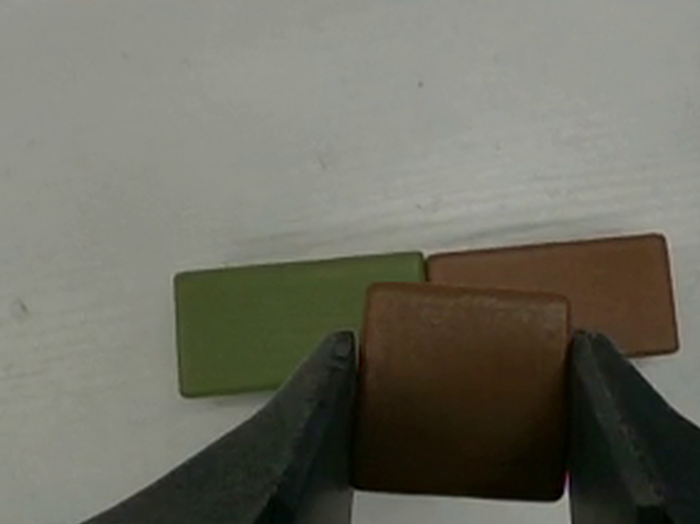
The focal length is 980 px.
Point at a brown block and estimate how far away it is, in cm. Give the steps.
Position in the image: (466, 364)
Edges: (457, 496), (469, 291)
Apparent size = sqrt((469 - 457)**2 + (496 - 291)**2) = 205 px
True size ~ 2.8 cm
Depth = focal length * true size / apparent size = 980 * 2.8 / 205 = 13.4 cm
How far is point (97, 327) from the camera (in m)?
0.251
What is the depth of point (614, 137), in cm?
26.6
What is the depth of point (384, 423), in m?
0.133
